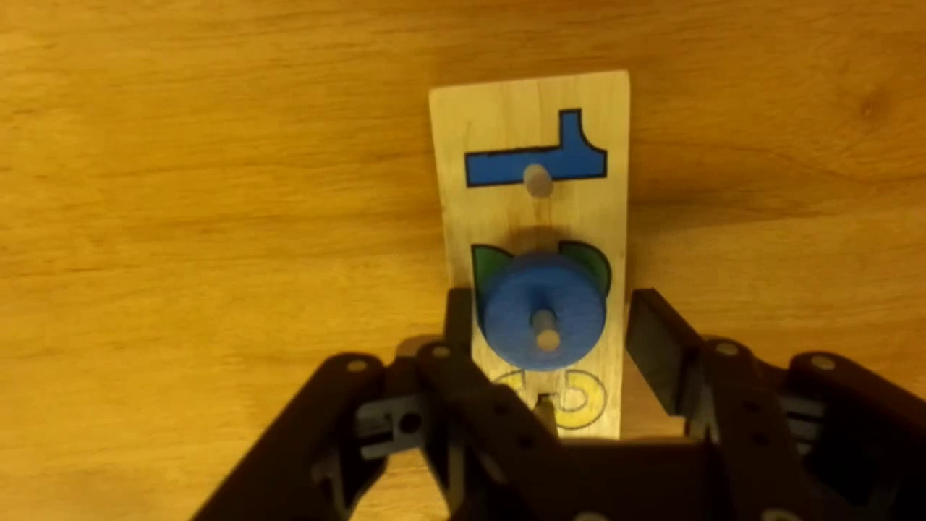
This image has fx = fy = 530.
1. How wide is the blue disc at 509,311 where the fingers would close on it?
a. 6 cm
b. 4 cm
b. 4 cm
2. Say the depth of the blue disc at 509,311.
a. 10 cm
b. 4 cm
c. 7 cm
d. 15 cm
d. 15 cm
3. If I'm looking through this camera, how far away is the blue numeral at 574,159?
a. 23 cm
b. 15 cm
b. 15 cm
4. Report the depth value at the wooden board at 500,218.
a. 9 cm
b. 27 cm
c. 5 cm
d. 16 cm
d. 16 cm
